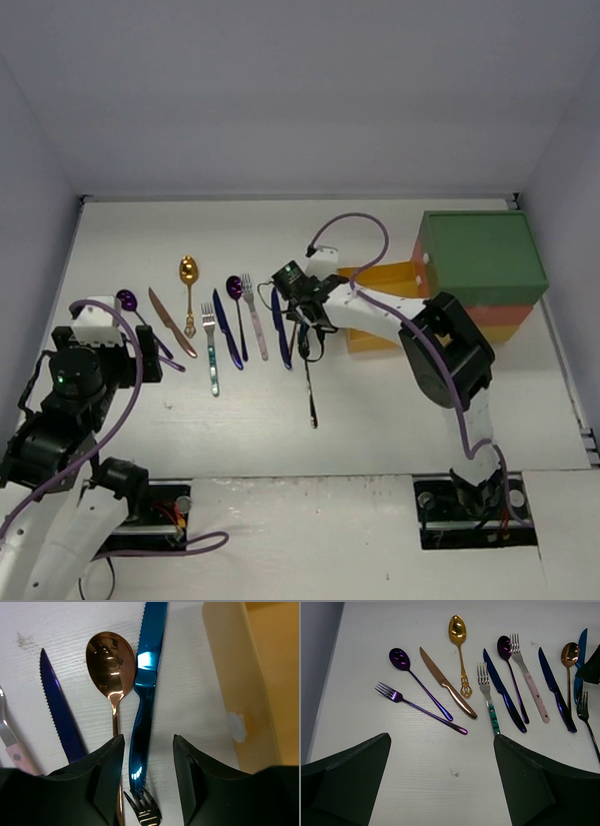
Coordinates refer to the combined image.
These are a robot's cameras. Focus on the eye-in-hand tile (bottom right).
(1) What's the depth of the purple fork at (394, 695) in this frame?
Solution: 15.2in
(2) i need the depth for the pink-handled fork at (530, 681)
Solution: 15.7in
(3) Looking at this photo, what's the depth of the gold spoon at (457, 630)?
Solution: 16.5in
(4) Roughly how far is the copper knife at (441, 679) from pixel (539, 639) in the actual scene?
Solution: 10.3in
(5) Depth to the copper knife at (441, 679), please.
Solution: 15.9in
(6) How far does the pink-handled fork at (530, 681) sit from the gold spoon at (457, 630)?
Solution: 7.9in
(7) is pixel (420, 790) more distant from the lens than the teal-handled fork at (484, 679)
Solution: No
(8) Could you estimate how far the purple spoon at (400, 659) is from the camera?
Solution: 15.7in
